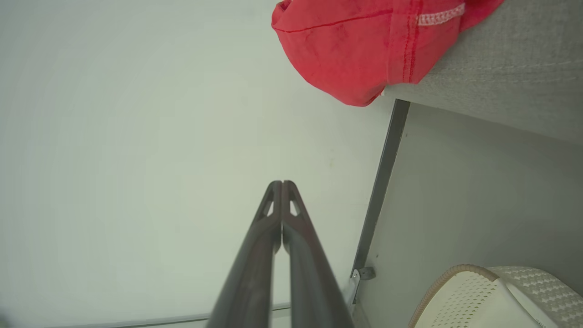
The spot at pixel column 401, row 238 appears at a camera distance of 70.5cm.
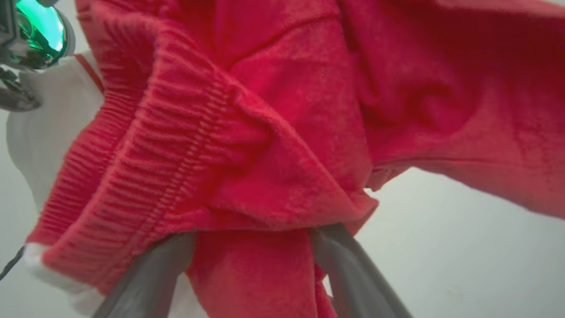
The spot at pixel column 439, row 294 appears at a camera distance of 55.1cm.
